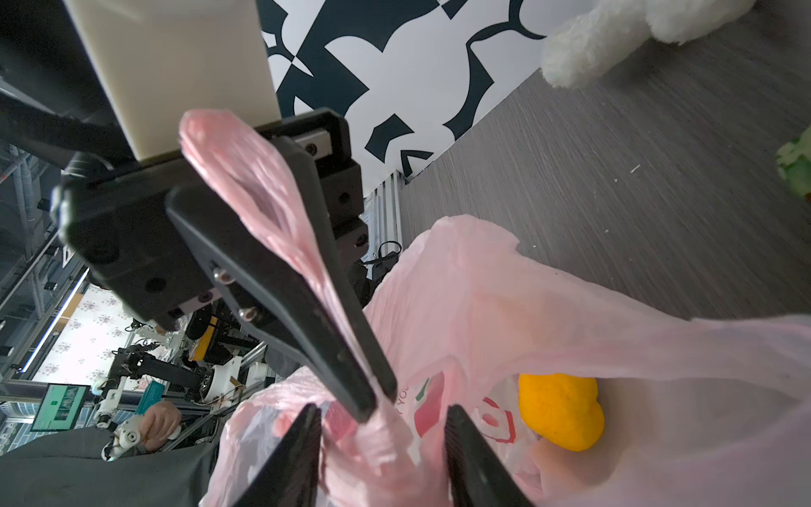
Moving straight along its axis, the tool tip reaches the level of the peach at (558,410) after 8.1 cm.
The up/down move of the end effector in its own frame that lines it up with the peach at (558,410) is 10.4 cm down.
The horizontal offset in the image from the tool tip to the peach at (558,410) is 12.5 cm right.
